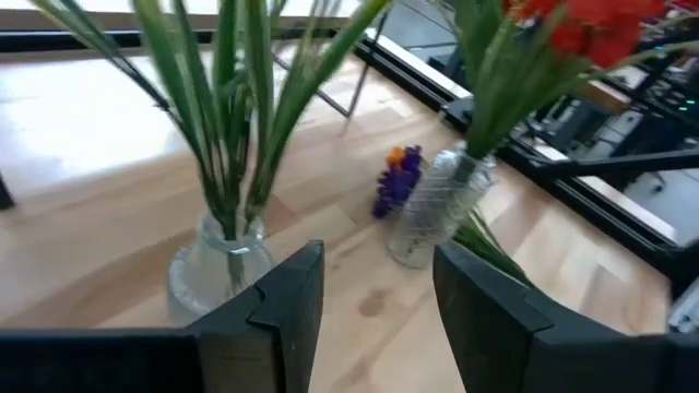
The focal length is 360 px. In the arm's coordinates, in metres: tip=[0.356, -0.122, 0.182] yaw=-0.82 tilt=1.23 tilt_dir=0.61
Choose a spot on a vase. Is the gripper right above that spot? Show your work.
Vase: pixel (216, 260)
Spot straight below the gripper: below the picture
Gap right in the picture ~ -0.053 m
Gap up in the picture ~ 0.040 m
Picture right, in the arm's axes = (cos(yaw), sin(yaw)) = (cos(-0.82), sin(-0.82)) = (0.682, -0.731)
Picture up, in the arm's axes = (-sin(yaw), cos(yaw)) = (0.731, 0.682)
Move = gap right * picture right + gap up * picture up = -0.053 * (0.682, -0.731) + 0.040 * (0.731, 0.682) = (-0.007, 0.066) m
New position = tip + move = (0.356, -0.122) + (-0.007, 0.066) = (0.349, -0.056) m
Distance to move = sqrt((-0.007)**2 + 0.066**2) = 0.066 m
Lined up (within 0.02 m)? 0.066 >= 0.02, so no
